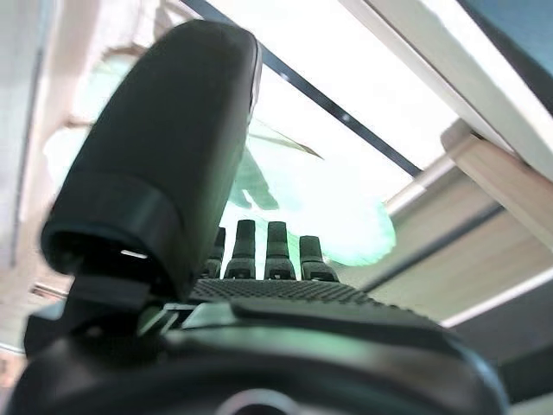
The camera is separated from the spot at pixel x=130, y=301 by 0.05 metres.
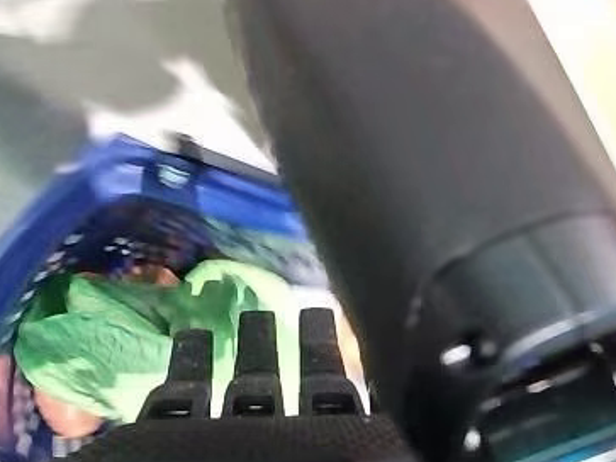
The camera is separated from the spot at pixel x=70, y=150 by 0.57 metres.
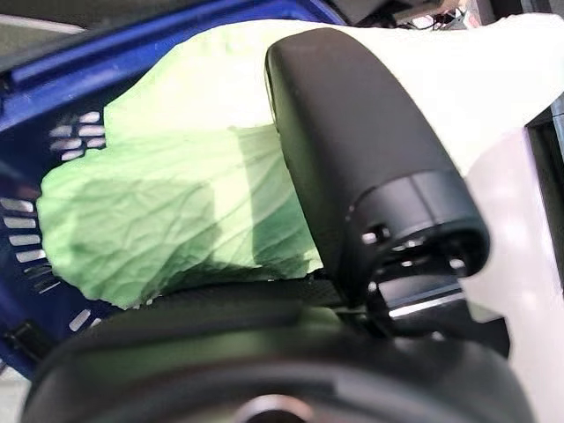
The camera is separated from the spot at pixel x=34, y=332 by 0.18 metres.
